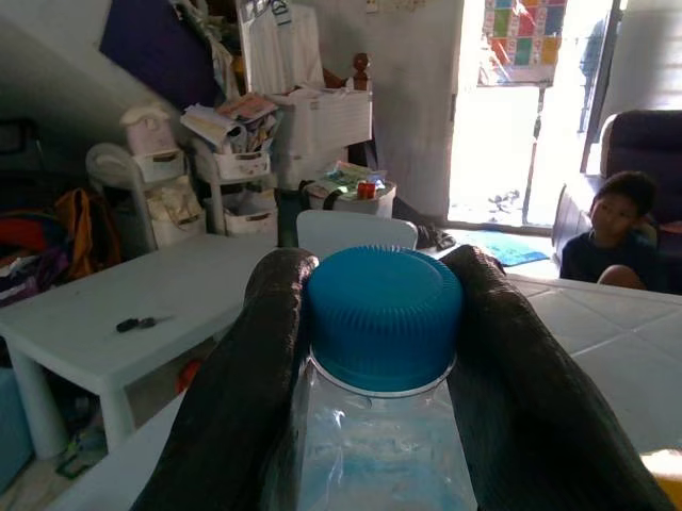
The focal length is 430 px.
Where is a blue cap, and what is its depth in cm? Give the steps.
Location: (385, 303)
Endpoints: (312, 319), (458, 319)
Apparent span = 458 - 312 = 146 px
Real span ≈ 2.6 cm
Depth = focal length · real span / apparent span = 430 · 2.6 / 146 = 7.7 cm
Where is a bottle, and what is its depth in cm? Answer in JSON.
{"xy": [401, 341], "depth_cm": 7.1}
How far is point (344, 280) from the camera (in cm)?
7.9
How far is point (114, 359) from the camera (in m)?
0.866
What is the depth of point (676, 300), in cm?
53.3
